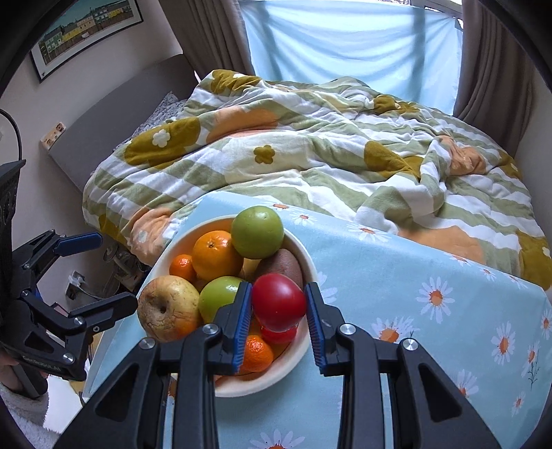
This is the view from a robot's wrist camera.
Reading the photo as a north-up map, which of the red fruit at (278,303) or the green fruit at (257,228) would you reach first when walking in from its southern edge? the red fruit
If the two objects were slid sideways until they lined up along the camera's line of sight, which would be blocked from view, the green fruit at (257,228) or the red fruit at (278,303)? the green fruit
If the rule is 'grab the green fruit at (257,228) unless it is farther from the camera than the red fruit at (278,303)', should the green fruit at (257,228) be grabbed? no
